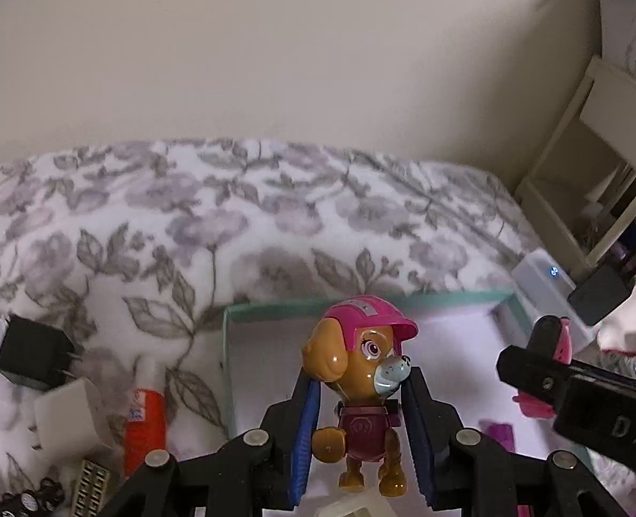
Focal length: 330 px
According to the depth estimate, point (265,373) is one hundred ninety-one millimetres from the camera.
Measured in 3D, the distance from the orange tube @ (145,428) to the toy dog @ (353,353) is one hundred twenty-four millimetres.
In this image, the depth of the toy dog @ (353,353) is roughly one hundred five millimetres.
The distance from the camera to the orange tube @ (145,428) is one hundred thirty-nine millimetres.
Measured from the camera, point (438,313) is two hundred thirty-seven millimetres away.
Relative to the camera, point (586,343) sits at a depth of two hundred thirty-two millimetres.
